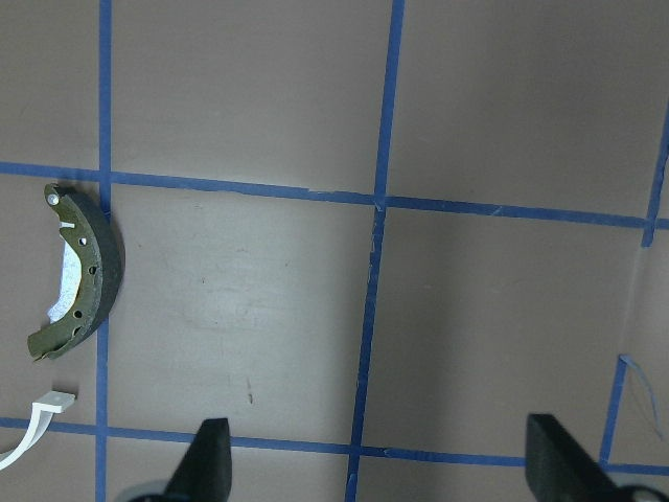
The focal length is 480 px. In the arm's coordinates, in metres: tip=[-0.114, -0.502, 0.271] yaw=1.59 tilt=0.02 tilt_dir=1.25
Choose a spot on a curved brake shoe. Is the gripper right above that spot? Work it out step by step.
Curved brake shoe: at (91, 258)
Going straight down, the gripper lands at: (348, 280)
Error right in the image ≈ -0.218 m
Error up in the image ≈ 0.027 m
Image right, in the arm's axes = (cos(yaw), sin(yaw)) = (cos(1.59), sin(1.59)) = (-0.019, 1.000)
Image up, in the arm's axes = (-sin(yaw), cos(yaw)) = (-1.000, -0.019)
Move = error right × image right + error up × image up = -0.218 × (-0.019, 1.000) + 0.027 × (-1.000, -0.019) = (-0.023, -0.219) m
New position = tip + move = (-0.114, -0.502) + (-0.023, -0.219) = (-0.137, -0.721) m
Length of the move = √((-0.023)² + (-0.219)²) = 0.220 m
Lined up (within 0.02 m)? 0.220 ≥ 0.02, so no
